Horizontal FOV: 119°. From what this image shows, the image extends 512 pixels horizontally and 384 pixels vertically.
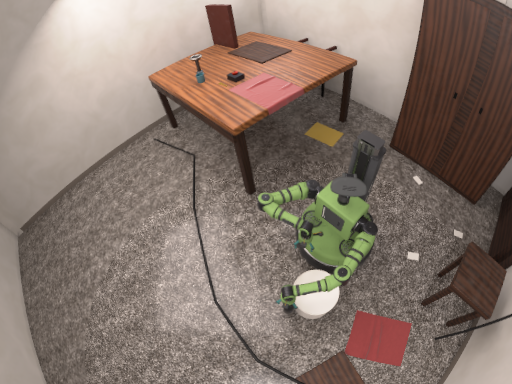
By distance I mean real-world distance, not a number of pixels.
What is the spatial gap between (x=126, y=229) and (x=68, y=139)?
52.92 inches

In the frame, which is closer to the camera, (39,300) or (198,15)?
(39,300)

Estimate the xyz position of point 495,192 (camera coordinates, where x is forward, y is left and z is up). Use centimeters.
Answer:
(175.7, -255.9, -0.5)

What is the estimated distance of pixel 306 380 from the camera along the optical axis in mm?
1204

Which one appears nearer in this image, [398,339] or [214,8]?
[398,339]

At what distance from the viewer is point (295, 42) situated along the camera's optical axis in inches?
93.53

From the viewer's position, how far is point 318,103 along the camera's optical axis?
2.858 meters

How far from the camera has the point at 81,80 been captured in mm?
1976

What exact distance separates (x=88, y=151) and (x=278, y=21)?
9.889ft

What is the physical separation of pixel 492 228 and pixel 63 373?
4071 mm

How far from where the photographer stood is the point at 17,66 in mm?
1359

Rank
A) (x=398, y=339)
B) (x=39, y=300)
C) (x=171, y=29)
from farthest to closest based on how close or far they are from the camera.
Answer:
1. (x=171, y=29)
2. (x=39, y=300)
3. (x=398, y=339)

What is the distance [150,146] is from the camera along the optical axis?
2758 mm

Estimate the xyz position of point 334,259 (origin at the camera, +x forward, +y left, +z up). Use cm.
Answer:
(147.0, -49.6, -42.7)

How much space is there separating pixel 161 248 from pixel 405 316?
1.951 m

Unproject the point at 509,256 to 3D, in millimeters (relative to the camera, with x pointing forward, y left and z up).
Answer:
(1082, -1863, -474)

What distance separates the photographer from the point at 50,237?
2.119m

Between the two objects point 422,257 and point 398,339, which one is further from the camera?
point 422,257

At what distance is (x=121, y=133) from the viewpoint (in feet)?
8.847

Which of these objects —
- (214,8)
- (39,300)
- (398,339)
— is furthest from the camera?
(214,8)

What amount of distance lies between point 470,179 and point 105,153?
3.981m

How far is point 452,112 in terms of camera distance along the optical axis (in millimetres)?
1486

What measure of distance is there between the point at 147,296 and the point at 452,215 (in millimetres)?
2673
